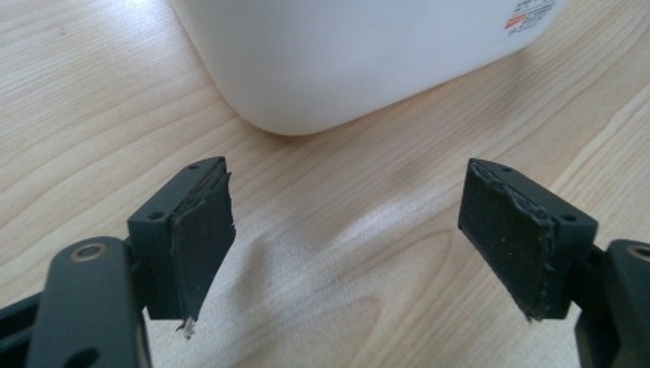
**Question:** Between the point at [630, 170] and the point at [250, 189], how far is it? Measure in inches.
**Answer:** 6.5 in

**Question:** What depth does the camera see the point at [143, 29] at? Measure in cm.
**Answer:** 18.6 cm

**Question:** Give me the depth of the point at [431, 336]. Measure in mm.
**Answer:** 114 mm

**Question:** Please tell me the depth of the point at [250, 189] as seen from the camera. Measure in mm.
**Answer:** 140 mm

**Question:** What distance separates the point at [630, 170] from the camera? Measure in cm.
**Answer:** 14.5 cm

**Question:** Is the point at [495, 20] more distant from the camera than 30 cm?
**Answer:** No

